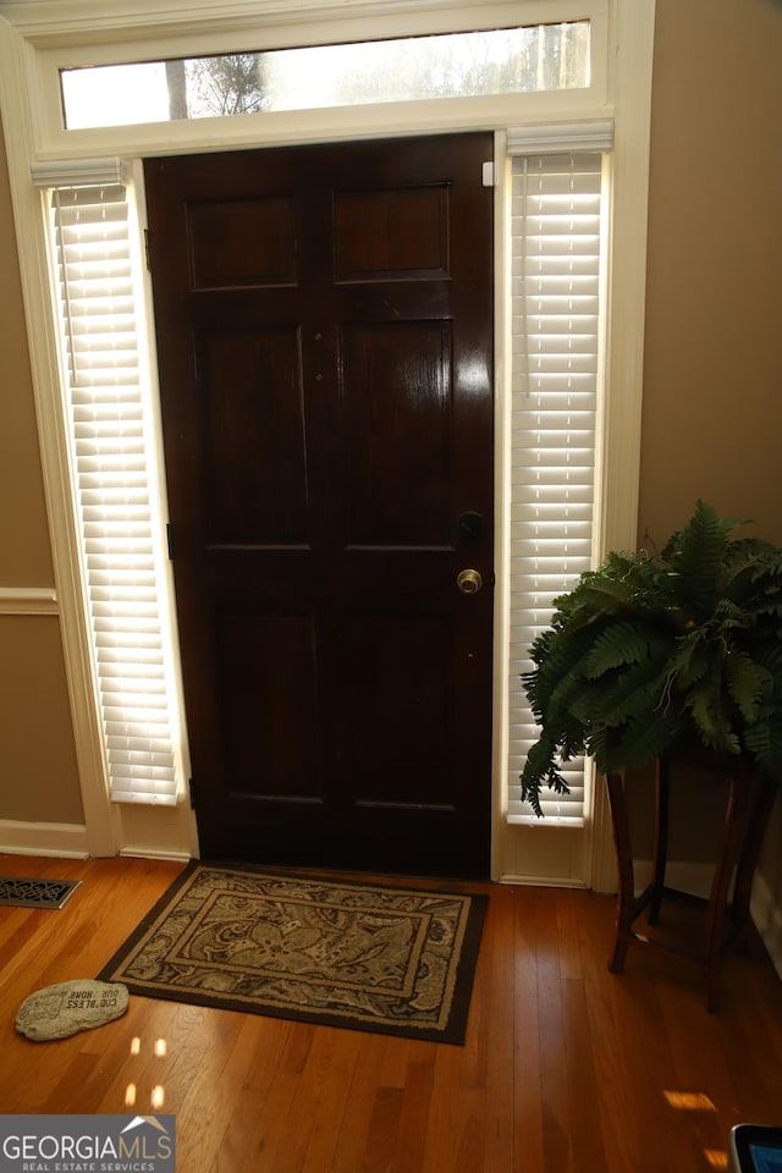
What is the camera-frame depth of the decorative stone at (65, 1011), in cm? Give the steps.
Opposite edges: (14, 1026), (128, 991)
Real size across the line of sight ≈ 31.3 cm
Size in pixels = √((128 - 14)² + (1026 - 991)²) = 119 px
Focal length ≈ 800 px
Distance from the camera = focal length × real size / size in pixels = 800 × 31.3 / 119 = 210.4 cm
